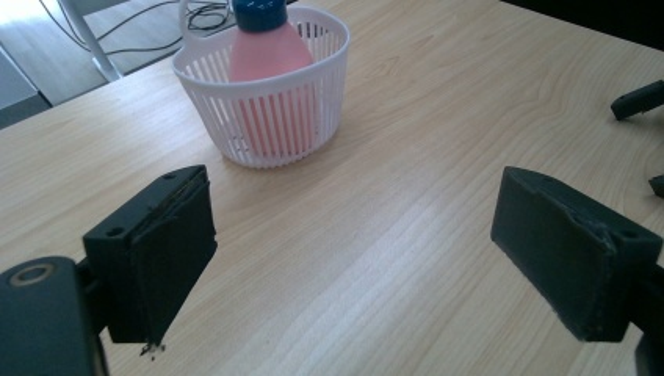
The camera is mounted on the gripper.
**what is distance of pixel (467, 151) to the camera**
approximately 31.7 centimetres

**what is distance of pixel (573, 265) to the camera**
approximately 7.1 centimetres

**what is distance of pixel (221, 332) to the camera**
approximately 22.4 centimetres

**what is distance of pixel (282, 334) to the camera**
approximately 22.2 centimetres

